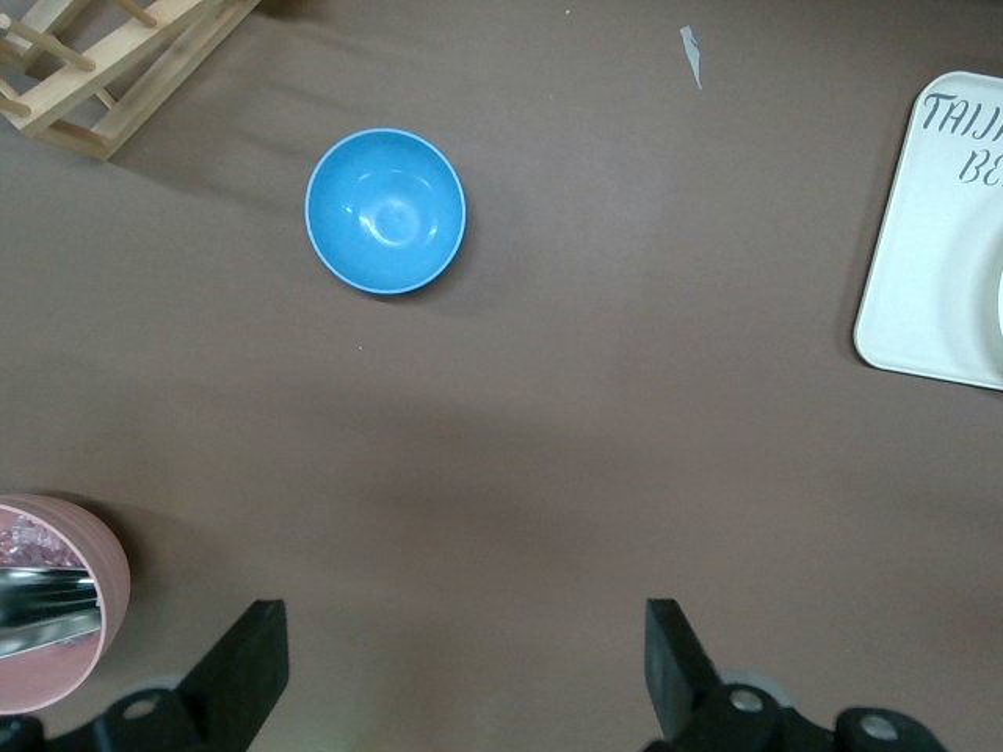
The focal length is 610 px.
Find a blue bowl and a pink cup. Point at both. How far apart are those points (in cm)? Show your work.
Blue bowl: at (384, 195), depth ≈ 54.3 cm
Pink cup: at (39, 677), depth ≈ 55.5 cm
Difference in the image plane ≈ 54.4 cm
Depth difference = 55.5 - 54.3 = 1.2 cm
Straight-line distance = √(difference in the image plane² + depth difference²) = √(54.4² + 1.2²) = 54.4 cm
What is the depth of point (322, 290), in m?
0.566
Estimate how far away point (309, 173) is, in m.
0.549
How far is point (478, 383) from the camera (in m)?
0.578
